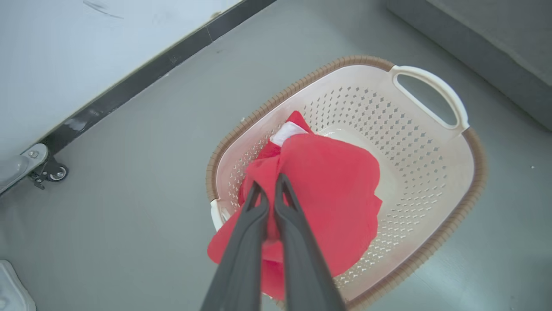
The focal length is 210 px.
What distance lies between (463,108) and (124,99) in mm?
617

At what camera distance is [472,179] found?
22.6 centimetres

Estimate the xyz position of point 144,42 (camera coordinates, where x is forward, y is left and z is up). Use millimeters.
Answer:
(428, 269, 219)

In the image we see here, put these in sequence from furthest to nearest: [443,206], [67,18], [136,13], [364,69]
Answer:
1. [136,13]
2. [67,18]
3. [364,69]
4. [443,206]

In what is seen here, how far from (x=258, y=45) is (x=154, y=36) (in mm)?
225

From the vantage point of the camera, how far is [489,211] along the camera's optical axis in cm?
34.4

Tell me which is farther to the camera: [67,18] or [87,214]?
[87,214]

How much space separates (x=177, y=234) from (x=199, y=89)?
308mm

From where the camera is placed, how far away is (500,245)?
1.065 ft

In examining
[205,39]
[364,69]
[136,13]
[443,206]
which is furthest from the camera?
[205,39]

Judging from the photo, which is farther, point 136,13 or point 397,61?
point 397,61

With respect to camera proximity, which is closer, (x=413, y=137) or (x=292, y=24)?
(x=413, y=137)

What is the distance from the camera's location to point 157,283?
35.0 centimetres

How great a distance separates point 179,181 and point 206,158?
6.6cm

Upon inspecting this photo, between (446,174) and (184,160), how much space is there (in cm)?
43.1

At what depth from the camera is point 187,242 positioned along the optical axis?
36.9 centimetres

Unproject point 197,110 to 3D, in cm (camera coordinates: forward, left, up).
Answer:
(46.5, 16.9, 8.5)

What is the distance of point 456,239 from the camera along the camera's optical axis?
0.334 metres

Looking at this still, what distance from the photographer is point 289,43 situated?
508 mm

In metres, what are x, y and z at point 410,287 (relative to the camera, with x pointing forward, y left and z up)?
(0.317, -0.206, -0.211)

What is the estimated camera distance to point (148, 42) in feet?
1.421

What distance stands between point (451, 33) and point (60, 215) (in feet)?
2.730

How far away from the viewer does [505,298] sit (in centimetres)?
29.8
